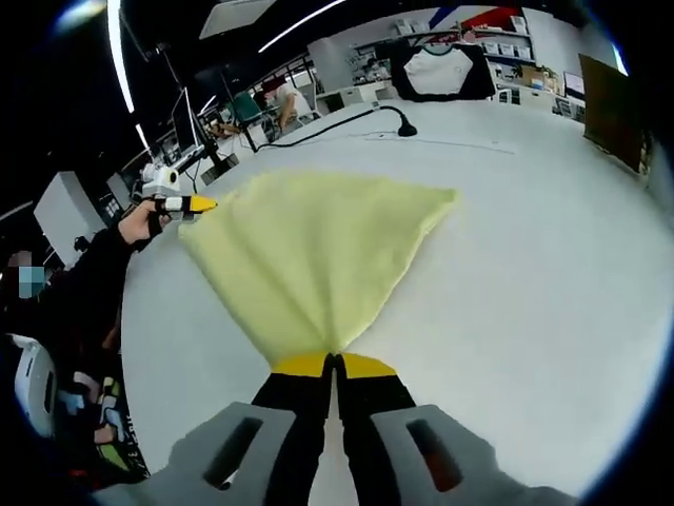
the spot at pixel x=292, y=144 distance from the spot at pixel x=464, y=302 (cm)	57.4
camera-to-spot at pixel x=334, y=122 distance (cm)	64.1
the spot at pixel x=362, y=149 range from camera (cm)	36.1
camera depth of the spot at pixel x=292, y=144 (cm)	55.0
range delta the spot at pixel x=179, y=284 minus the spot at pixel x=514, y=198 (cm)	7.1
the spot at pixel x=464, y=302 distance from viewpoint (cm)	11.9
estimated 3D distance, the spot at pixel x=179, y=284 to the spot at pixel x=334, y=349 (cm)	23.2
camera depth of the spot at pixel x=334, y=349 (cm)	11.9
